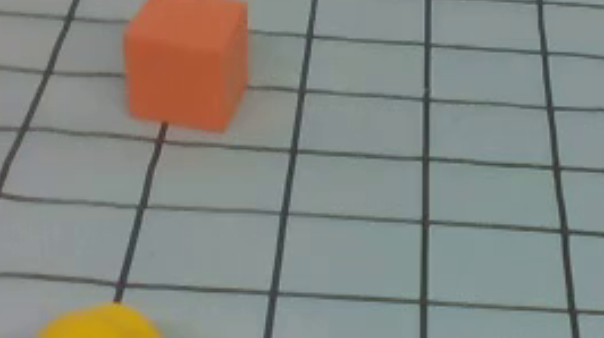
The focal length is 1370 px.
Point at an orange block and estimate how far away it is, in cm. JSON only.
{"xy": [189, 35], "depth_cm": 49.5}
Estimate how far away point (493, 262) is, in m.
0.468
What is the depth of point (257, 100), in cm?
53.0
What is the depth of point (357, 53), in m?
0.564
